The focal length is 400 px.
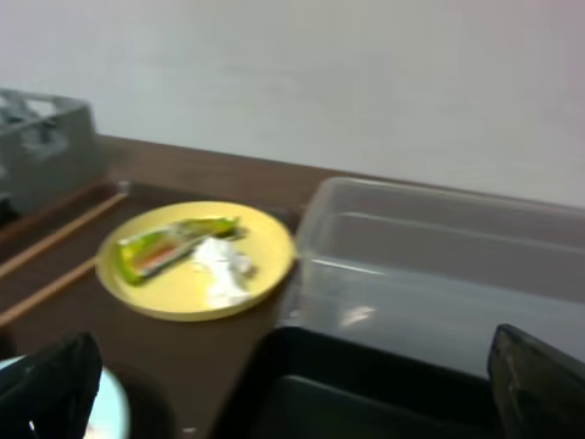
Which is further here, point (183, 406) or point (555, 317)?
point (555, 317)

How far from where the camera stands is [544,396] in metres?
0.07

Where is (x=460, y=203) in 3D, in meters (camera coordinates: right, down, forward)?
(0.140, -0.014, 0.332)

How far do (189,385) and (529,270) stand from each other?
0.984ft

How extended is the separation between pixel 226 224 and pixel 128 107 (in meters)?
0.39

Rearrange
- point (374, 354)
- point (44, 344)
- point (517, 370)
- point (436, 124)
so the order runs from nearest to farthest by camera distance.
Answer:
point (517, 370) < point (374, 354) < point (44, 344) < point (436, 124)

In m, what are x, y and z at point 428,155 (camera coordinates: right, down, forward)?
(0.196, -0.093, 0.574)

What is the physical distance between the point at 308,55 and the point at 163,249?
34.6 centimetres

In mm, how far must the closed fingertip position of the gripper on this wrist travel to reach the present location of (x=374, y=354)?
182

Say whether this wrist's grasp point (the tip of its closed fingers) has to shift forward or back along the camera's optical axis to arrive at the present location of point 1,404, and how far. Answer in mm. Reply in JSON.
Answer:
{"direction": "back", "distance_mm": 29}

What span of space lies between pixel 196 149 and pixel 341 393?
508mm

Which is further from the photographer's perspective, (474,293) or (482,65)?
(482,65)

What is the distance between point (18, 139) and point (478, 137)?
1.907ft

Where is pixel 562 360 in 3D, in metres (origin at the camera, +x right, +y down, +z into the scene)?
(0.050, 0.026, 0.074)

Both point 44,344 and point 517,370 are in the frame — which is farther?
point 44,344

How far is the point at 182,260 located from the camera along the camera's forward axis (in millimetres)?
394

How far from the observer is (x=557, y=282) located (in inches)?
13.76

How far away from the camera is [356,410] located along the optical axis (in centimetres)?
26.5

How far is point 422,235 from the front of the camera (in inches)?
13.89

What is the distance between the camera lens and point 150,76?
0.64 meters

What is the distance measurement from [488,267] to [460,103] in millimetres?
268

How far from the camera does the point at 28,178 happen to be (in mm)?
471

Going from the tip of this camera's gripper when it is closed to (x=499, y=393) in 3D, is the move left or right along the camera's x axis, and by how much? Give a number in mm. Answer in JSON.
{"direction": "right", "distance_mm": 48}

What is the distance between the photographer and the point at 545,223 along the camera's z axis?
0.33 meters

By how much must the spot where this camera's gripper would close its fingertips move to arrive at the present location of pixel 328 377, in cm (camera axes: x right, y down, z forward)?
(2.7, 7.6, 18.2)

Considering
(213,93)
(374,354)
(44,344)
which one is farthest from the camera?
(213,93)

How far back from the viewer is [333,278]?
1.234ft
